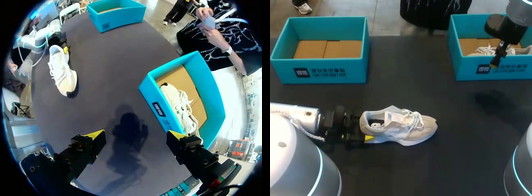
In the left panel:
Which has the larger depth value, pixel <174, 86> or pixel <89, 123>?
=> Pixel <174, 86>
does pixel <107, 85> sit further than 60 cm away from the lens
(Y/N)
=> N
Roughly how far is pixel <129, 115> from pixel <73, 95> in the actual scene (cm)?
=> About 26.3 cm
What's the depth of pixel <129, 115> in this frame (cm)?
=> About 33.1 cm
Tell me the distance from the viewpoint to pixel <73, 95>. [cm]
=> About 30.3 cm
